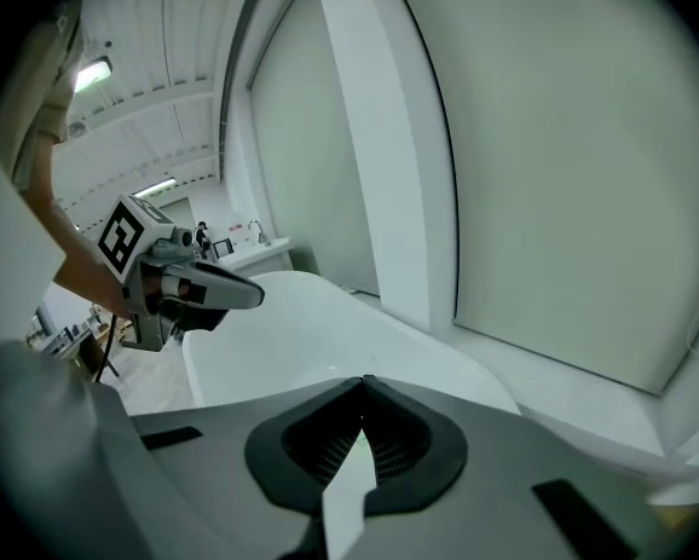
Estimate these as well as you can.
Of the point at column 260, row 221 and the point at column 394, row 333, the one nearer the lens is the point at column 394, row 333.
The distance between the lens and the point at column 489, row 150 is 32.8 centimetres.
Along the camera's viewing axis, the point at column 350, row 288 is 113.1 centimetres out.
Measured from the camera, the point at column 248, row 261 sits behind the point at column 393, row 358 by 46.4 centimetres.
